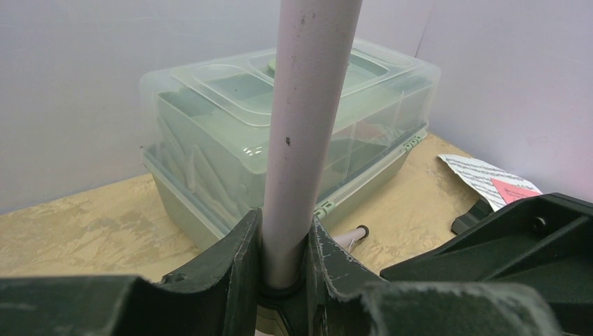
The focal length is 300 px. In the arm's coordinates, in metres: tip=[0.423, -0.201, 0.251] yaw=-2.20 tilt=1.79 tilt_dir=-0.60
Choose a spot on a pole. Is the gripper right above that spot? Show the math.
Pole: pixel (317, 21)
Where the gripper would land: below the picture
Error right in the picture ≈ 0.000 m
Error up in the picture ≈ -0.030 m, after correcting for the viewing angle (in raw pixels, the point is above the landing spot)
Picture right, in the arm's axes = (cos(yaw), sin(yaw)) = (cos(-2.20), sin(-2.20)) = (-0.589, -0.808)
Picture up, in the arm's axes = (-sin(yaw), cos(yaw)) = (0.808, -0.589)
Move = error right · picture right + error up · picture up = 0.000 · (-0.589, -0.808) + (-0.030) · (0.808, -0.589) = (-0.024, 0.018) m
Target = tip + move = (0.423, -0.201) + (-0.024, 0.018) = (0.399, -0.183) m
Length of the move = √((-0.024)² + 0.018²) = 0.030 m
Lined up (within 0.02 m)? 0.030 ≥ 0.02, so no
